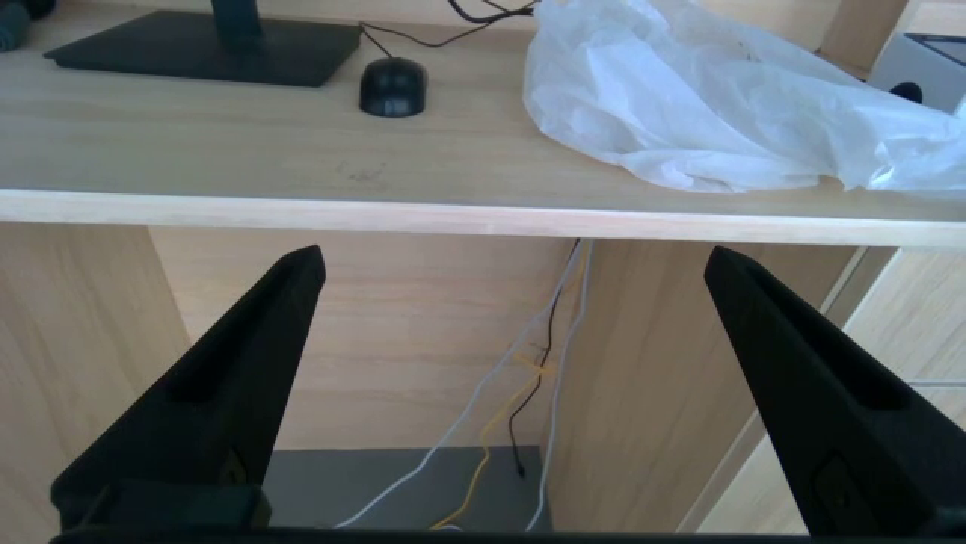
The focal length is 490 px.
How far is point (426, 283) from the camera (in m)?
0.901
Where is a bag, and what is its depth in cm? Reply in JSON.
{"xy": [669, 89], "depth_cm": 30.0}
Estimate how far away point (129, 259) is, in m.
0.751
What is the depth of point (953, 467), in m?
0.070
